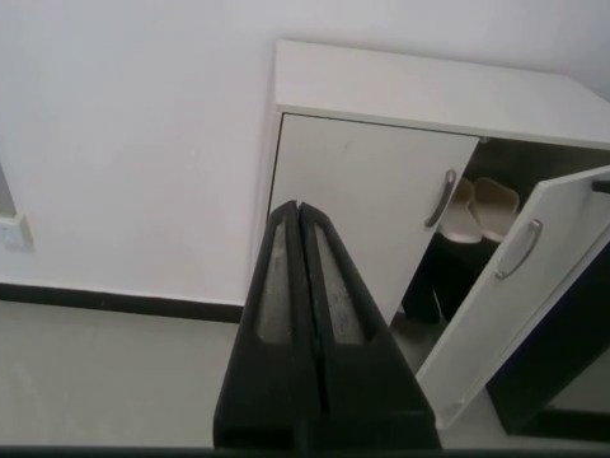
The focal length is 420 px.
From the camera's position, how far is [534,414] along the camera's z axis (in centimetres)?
79.4

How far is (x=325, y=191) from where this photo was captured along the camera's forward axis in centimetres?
46.1

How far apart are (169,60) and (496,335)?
0.625 meters

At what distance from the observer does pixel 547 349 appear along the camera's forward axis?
2.528 ft

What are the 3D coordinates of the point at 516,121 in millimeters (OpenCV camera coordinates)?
(222, -114, 463)

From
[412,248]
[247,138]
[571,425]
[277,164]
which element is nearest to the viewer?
[277,164]

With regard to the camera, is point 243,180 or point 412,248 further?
point 243,180

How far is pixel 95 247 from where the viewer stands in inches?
31.42

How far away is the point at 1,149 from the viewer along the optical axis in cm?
65.3

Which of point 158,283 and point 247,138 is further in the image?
point 158,283

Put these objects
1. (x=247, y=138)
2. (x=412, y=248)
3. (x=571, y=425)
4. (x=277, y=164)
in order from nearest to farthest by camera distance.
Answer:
(x=277, y=164), (x=412, y=248), (x=247, y=138), (x=571, y=425)

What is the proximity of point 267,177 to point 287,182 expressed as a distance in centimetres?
2.3

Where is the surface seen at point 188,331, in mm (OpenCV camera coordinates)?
(-264, 231, 914)

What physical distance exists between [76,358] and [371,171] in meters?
0.738

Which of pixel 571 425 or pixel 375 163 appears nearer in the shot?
pixel 375 163

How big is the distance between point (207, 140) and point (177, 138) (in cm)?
5.0

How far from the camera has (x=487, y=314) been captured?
1.888ft

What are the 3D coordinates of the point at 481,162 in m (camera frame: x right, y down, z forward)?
(0.294, -0.113, 0.733)

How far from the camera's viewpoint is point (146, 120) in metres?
0.643

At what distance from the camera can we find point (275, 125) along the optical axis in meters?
0.404

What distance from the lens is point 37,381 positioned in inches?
30.39

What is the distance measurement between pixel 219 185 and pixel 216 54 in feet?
0.730

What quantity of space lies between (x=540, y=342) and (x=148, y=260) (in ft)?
2.496
